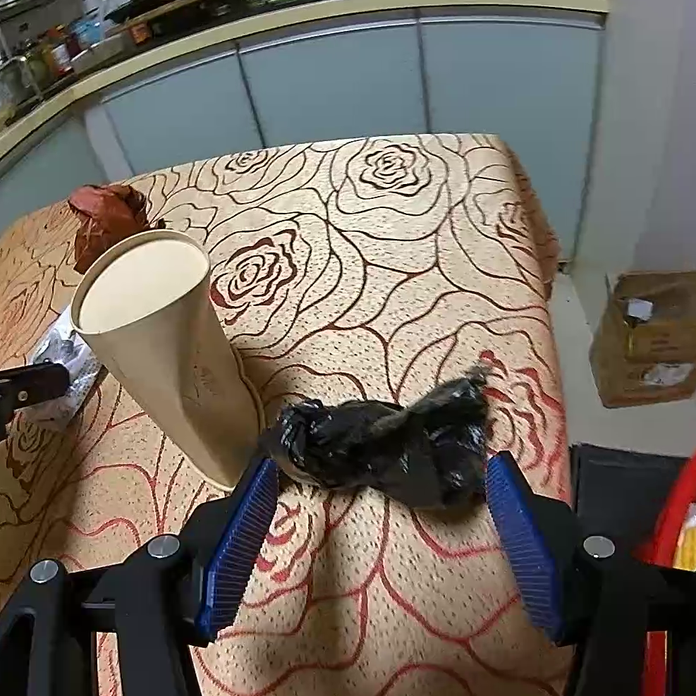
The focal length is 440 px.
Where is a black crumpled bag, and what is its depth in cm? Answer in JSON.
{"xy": [386, 440], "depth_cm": 13.0}
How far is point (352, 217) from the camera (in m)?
0.273
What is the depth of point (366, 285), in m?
0.229
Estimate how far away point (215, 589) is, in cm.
6.8
